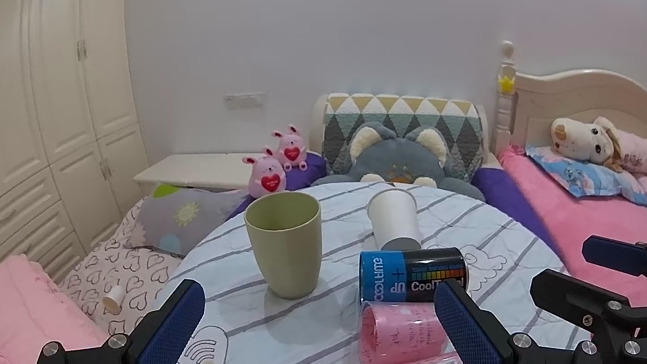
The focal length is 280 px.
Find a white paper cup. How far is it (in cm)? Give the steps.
Pixel: (393, 221)
Opposite edges: (371, 223), (417, 216)
Apparent size = sqrt((417 - 371)^2 + (223 - 216)^2) = 47 px
Actual size ≈ 6.1 cm
Depth = focal length * actual size / apparent size = 280 * 6.1 / 47 = 36.3 cm
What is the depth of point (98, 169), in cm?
137.9
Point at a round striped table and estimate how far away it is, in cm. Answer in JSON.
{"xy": [251, 329], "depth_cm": 26.0}
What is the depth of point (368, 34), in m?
1.05
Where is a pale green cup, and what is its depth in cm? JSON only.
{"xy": [284, 244], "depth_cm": 25.4}
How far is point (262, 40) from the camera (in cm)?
119.0
